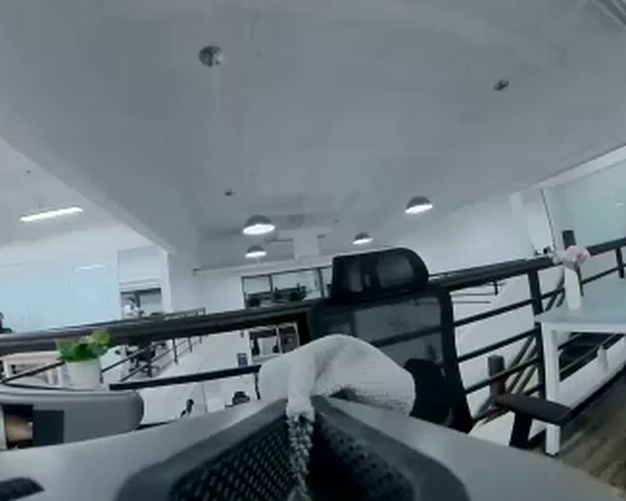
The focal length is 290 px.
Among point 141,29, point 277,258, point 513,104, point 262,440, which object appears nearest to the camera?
point 262,440

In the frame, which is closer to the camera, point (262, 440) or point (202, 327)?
point (262, 440)

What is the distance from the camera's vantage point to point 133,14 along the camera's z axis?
1.64m

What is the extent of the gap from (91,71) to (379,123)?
3325mm

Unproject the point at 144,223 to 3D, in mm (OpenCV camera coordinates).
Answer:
(-2185, -359, 3445)

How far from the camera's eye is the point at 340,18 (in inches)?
87.73

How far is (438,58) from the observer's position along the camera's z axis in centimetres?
276.9

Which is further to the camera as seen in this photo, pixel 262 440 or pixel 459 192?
pixel 459 192

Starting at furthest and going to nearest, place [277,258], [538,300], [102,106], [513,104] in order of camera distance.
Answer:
1. [277,258]
2. [513,104]
3. [102,106]
4. [538,300]

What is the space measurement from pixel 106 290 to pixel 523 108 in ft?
23.70

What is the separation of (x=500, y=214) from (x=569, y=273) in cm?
439.6

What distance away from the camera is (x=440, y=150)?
14.177ft

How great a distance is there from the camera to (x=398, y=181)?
5193mm

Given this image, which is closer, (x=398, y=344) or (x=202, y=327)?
(x=398, y=344)

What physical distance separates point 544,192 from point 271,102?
490.9cm

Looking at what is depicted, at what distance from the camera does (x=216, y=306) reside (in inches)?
246.57

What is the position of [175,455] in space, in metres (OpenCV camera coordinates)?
(-0.034, 0.052, 0.059)

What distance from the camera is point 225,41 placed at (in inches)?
85.28

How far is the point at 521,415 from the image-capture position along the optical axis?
65.3 cm

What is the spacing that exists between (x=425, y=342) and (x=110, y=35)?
2.93 meters

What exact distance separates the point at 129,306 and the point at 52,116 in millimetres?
4008

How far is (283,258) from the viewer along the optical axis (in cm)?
710.6

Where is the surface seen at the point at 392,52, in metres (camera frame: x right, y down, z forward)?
(0.851, -2.088, 2.686)
